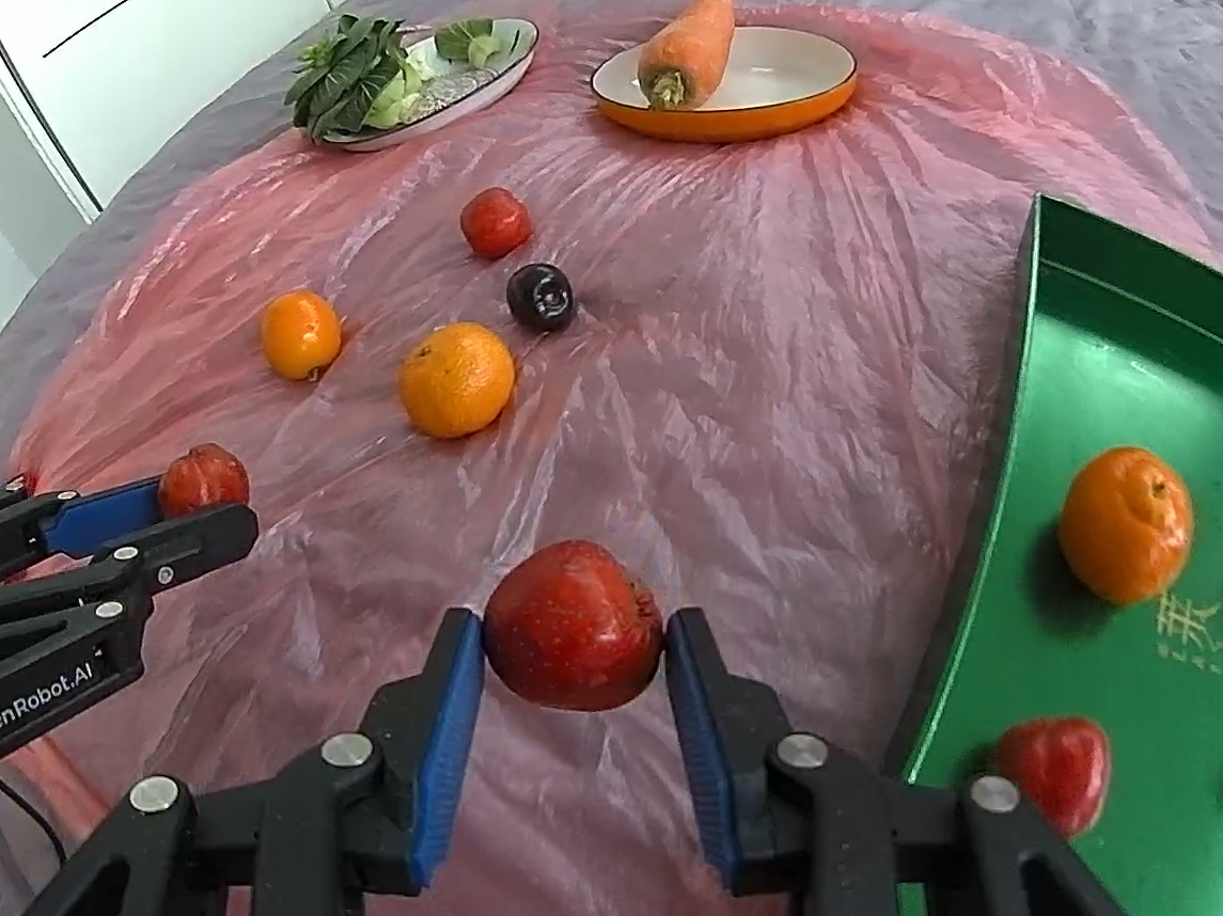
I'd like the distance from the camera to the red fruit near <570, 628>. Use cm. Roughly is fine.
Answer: 11 centimetres
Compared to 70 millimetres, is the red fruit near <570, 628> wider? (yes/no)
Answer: No
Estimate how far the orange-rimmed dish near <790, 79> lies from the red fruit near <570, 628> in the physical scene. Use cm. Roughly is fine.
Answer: 38 centimetres
